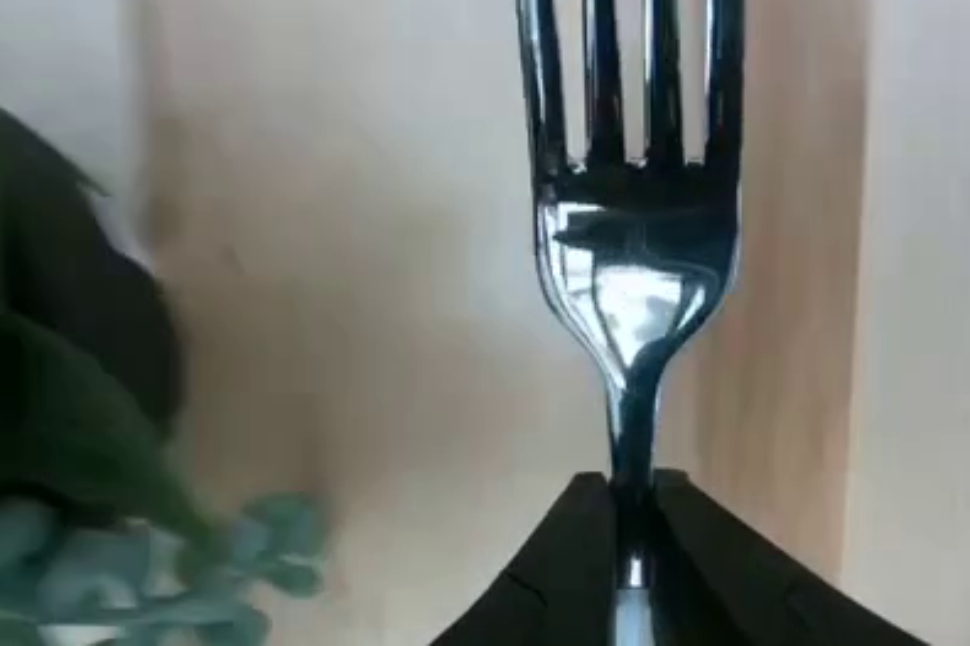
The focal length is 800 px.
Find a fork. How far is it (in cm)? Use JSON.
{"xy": [637, 217], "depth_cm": 9.5}
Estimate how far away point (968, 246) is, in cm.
13.5
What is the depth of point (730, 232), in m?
0.095
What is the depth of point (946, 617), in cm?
14.5
